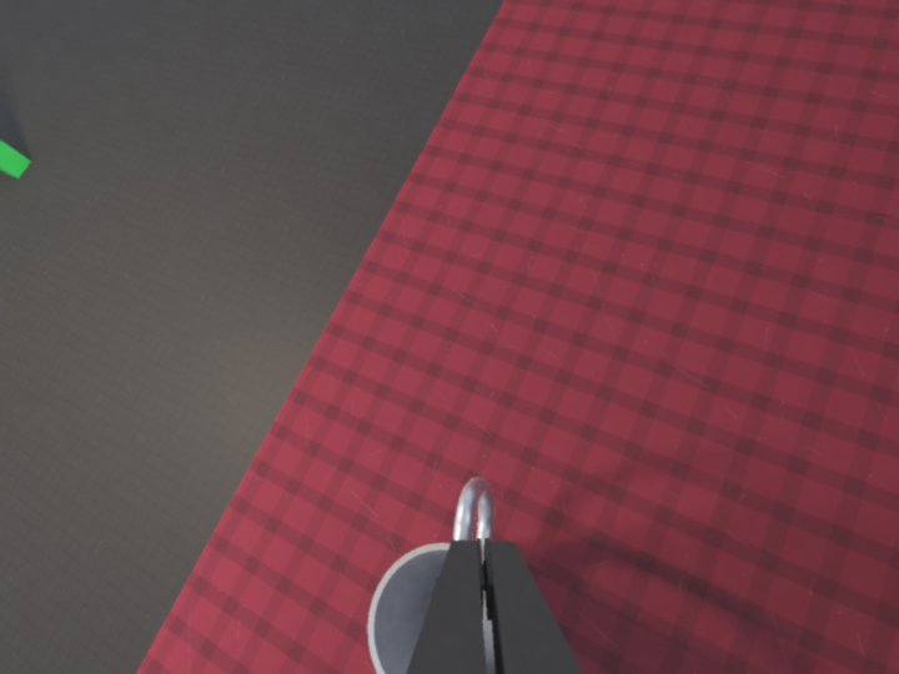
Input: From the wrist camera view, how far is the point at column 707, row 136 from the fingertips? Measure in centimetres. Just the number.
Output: 38.2
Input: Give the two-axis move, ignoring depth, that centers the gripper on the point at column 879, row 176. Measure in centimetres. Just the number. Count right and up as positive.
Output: +27.7, +12.3
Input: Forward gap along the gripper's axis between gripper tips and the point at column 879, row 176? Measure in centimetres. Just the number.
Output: 25.0
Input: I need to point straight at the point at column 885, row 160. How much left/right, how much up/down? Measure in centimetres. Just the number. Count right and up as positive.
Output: +28.3, +13.4
